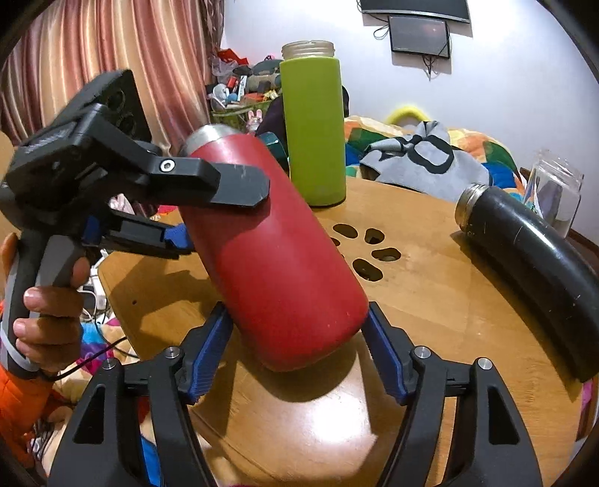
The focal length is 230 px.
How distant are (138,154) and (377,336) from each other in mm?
119

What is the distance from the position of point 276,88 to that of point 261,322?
6.269 ft

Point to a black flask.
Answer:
(531, 270)

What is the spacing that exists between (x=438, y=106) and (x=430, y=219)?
1.558m

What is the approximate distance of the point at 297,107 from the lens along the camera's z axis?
0.194 metres

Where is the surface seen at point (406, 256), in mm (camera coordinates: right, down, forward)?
(95, 6, 178)

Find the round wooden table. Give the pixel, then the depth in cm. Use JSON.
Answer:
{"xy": [430, 299], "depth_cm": 14.1}

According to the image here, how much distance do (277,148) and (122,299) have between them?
242mm

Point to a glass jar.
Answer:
[558,191]

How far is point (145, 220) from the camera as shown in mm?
132

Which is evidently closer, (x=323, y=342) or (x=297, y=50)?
(x=323, y=342)

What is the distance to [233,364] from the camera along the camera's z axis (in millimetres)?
121

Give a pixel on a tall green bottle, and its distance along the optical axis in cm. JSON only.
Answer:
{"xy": [314, 127], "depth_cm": 20.0}

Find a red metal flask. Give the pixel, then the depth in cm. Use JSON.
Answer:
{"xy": [277, 270], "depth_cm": 8.8}

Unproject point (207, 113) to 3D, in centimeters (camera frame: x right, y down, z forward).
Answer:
(-74.1, -116.1, 163.8)

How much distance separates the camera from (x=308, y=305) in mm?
87

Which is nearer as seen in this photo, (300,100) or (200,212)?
(200,212)

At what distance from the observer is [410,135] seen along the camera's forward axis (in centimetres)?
51.9

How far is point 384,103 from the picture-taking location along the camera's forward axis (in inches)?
53.15

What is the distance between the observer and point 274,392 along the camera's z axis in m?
0.106

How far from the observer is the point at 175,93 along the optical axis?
4.322 feet

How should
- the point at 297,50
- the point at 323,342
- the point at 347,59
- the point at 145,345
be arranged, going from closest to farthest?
the point at 323,342 → the point at 145,345 → the point at 297,50 → the point at 347,59
